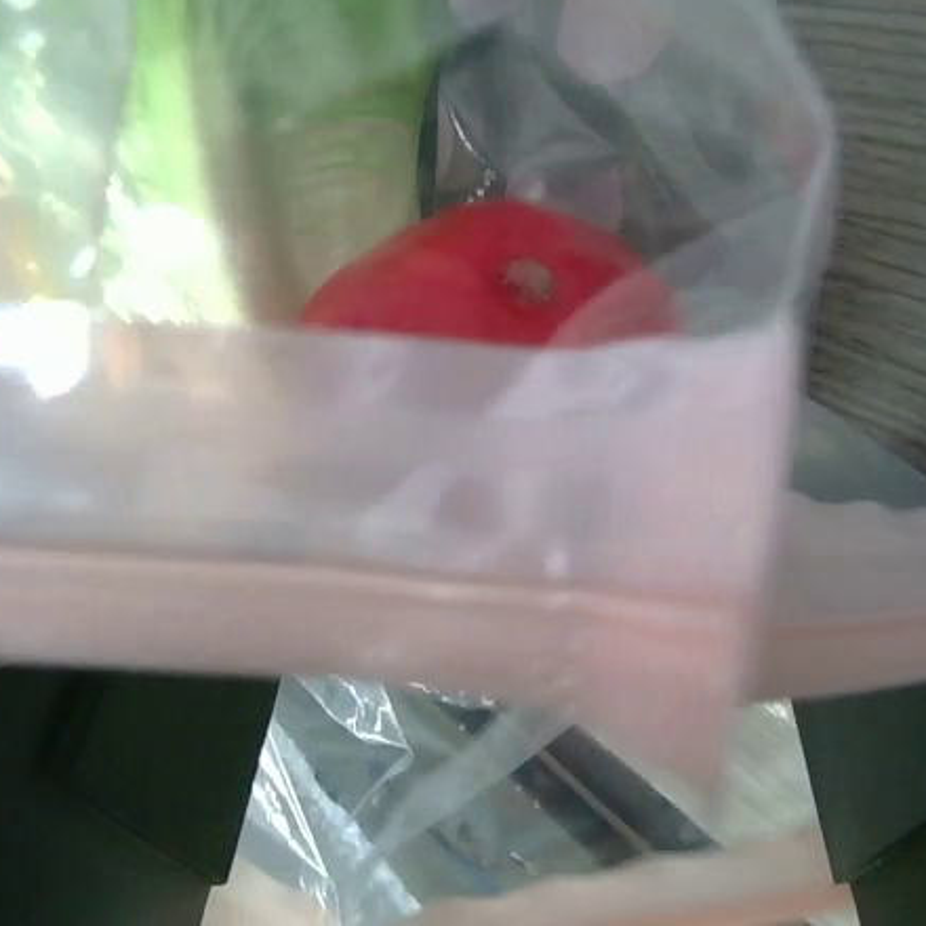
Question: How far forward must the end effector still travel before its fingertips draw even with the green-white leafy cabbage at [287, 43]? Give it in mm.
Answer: About 80 mm along the axis.

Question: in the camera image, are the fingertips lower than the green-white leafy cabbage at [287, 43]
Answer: Yes.

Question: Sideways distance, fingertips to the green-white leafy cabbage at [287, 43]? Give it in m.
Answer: About 0.049 m left.

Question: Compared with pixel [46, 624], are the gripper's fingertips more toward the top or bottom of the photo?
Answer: The gripper's fingertips are closer to the top edge than pixel [46, 624].

